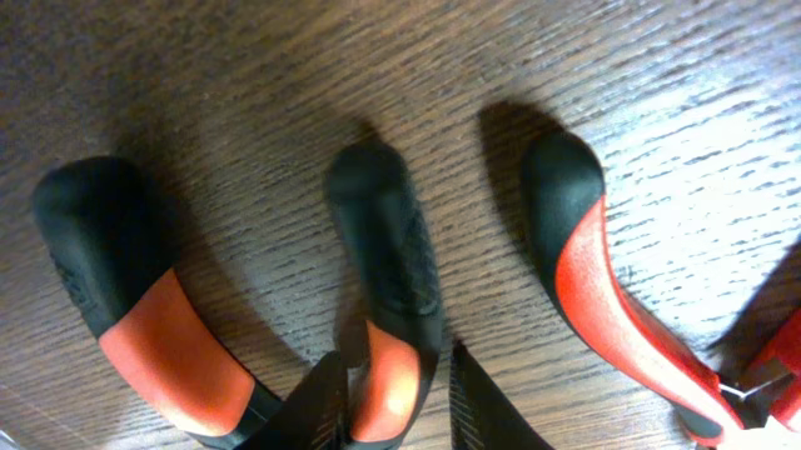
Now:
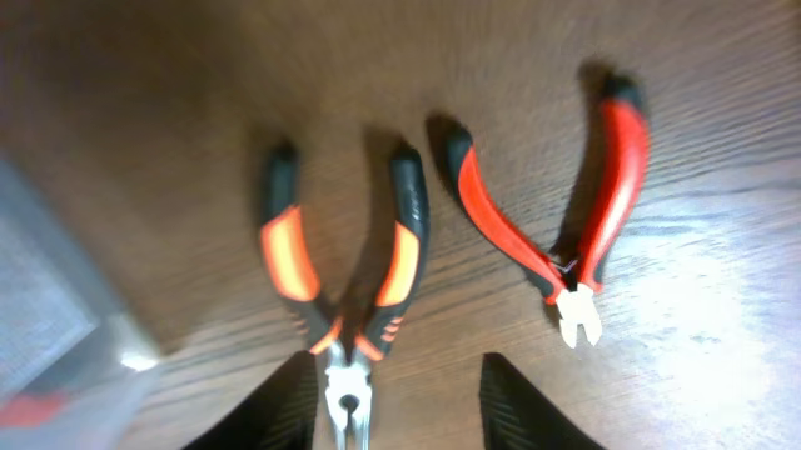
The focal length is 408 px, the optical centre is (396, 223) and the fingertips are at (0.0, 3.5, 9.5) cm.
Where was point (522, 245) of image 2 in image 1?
[669, 367]
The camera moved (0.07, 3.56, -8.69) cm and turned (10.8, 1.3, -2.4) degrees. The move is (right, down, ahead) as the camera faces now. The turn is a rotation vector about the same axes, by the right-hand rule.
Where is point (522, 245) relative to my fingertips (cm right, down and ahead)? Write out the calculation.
Same point in image 1: (669, 367)
Lens distortion: small
With the camera's turn undone = (669, 367) rotated by (-10.8, -1.3, 2.4) degrees = (672, 470)
Parallax in y = 470 - 245 = 225 px
Pixels from centre = 470 - 223 = 247 px
Depth = (focal length · move down - pixels from centre · move ahead) / parallax = (408 · 3.56 - 247 · (-8.69)) / 225 = (1452.48 - (-2146.43)) / 225 = 3598.91 / 225 = 16.0 cm
Right of the camera = (x - centre x) · depth / focal length = (522 - 396) · 16.0 / 408 = 4.9 cm
Down from the camera = (y - centre y) · depth / focal length = (245 - 223) · 16.0 / 408 = 0.9 cm
Offset = (right, down, depth) - fingertips = (4.9, 0.9, 16.0) - (0.0, 3.5, 9.5) = (4.9, -2.6, 6.5) cm
If I closed now, would that point be between the fingertips? no
